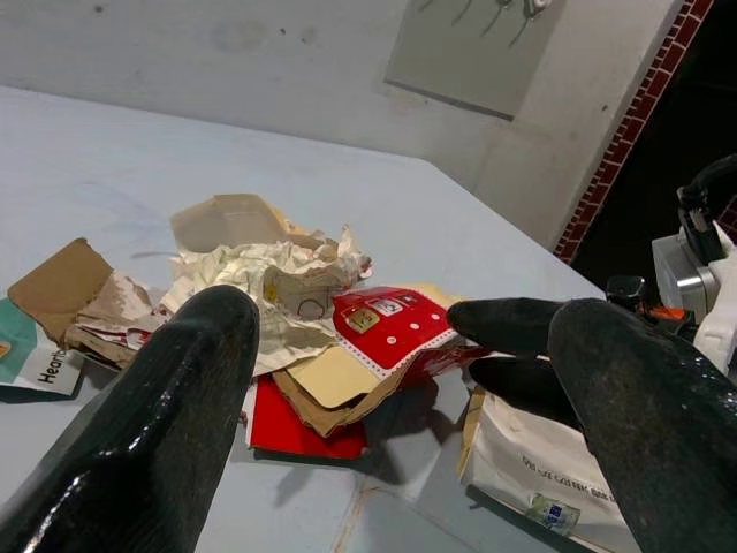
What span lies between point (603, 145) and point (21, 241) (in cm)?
107.6

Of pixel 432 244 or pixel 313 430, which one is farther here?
pixel 432 244

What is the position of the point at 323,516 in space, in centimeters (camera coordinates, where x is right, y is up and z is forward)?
(-2.1, -9.9, 19.4)

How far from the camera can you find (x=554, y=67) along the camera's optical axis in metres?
0.897

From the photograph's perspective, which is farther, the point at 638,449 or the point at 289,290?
the point at 289,290

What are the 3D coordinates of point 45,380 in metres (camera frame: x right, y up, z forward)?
(-0.144, -0.045, 0.203)

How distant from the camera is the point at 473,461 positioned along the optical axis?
0.710 ft

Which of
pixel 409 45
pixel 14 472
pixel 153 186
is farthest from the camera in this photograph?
pixel 409 45

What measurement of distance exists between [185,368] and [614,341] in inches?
2.75

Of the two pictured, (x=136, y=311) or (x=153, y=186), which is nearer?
(x=136, y=311)

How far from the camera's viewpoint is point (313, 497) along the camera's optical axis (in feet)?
0.655

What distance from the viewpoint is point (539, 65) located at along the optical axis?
0.884 m

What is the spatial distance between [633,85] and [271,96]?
0.749 metres

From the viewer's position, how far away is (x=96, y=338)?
21.6 cm

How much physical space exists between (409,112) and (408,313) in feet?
2.139

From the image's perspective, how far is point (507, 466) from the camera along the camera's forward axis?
21.5 cm

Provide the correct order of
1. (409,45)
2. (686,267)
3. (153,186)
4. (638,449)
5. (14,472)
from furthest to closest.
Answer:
(409,45) → (153,186) → (686,267) → (14,472) → (638,449)

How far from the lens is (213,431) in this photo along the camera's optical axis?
0.075m

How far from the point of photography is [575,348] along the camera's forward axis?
93 mm

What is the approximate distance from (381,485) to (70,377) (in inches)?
5.93

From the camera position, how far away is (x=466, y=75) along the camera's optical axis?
0.855 meters

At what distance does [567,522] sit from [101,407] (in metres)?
0.214

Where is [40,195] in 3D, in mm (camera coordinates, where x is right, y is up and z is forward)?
(-271, 68, 375)
